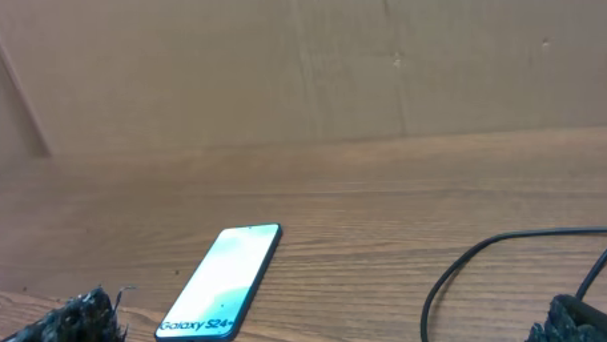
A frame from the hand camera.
- Quick one: depth of the cardboard wall at column 342, row 27?
- 0.609 m.
- Please determine how far apart the cardboard wall at column 342, row 27 and point column 353, row 157 are.
- 0.187 m.
- What's the camera's distance to point column 385, row 330?
- 0.329 m.
- What's the distance to point column 515, row 178 from the camera position?
- 0.463 m.
- What's the camera's distance to point column 249, row 133?
- 0.767 m.
- Estimate depth: point column 506, row 296.
- 0.325 m.
